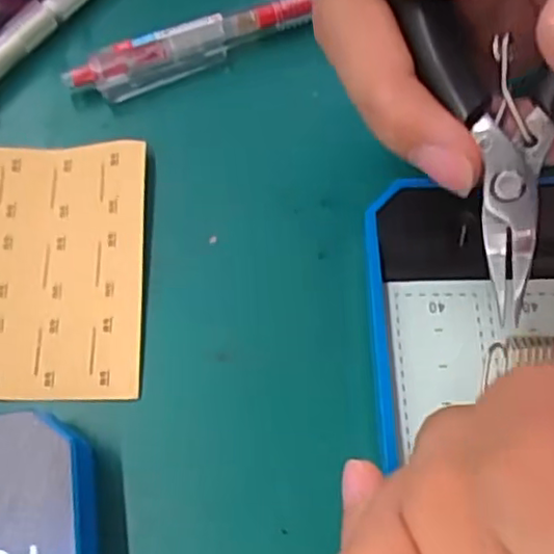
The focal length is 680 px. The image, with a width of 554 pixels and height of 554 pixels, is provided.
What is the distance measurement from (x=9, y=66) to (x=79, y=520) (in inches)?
5.71

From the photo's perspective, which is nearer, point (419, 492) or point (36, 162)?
point (419, 492)

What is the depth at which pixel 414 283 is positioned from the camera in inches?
7.56

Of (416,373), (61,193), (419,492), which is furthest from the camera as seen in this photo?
(61,193)

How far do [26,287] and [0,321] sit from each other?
0.012 metres

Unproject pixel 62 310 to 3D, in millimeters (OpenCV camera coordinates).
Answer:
(-62, 10, 192)

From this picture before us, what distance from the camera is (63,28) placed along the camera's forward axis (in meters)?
0.224

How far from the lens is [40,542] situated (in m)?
0.152

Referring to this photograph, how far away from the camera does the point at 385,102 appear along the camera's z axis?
0.488 ft

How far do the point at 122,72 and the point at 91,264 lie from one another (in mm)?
62

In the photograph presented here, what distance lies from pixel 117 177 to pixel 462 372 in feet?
0.373

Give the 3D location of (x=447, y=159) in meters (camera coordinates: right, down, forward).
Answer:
(0.035, -0.024, 0.145)

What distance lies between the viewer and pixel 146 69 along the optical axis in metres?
0.212

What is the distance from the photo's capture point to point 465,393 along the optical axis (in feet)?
0.597

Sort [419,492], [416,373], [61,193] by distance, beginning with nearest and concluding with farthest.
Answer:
[419,492] < [416,373] < [61,193]

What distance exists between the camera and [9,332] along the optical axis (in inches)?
7.46

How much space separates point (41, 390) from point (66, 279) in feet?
0.109

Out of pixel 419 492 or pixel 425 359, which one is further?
pixel 425 359

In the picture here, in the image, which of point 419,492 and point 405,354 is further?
point 405,354

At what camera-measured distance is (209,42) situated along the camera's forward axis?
21.6 centimetres

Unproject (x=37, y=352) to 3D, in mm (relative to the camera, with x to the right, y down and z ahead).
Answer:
(-68, 22, 188)

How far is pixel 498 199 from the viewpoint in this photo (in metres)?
0.149

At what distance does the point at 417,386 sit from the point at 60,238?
0.111m
